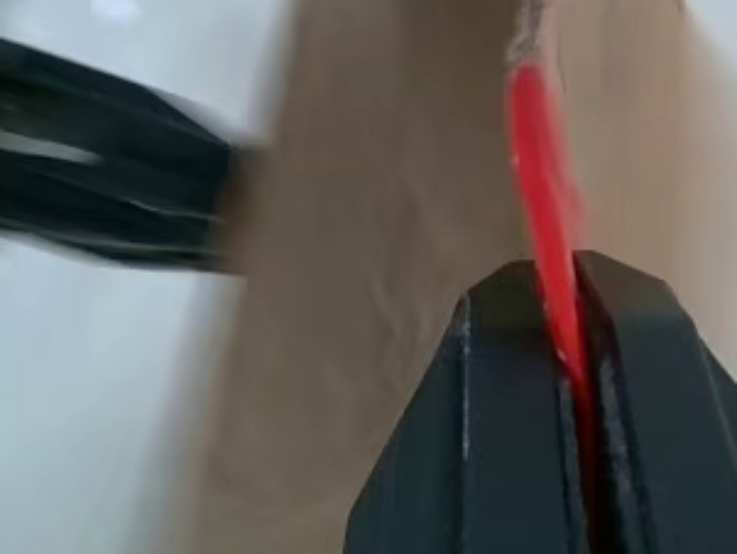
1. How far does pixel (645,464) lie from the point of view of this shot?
0.061 meters
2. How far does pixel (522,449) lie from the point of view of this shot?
0.063 meters
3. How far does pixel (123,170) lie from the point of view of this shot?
0.172 meters
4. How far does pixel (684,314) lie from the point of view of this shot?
0.073 meters
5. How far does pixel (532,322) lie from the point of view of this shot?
0.073 meters
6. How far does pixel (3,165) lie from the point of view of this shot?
0.168 meters
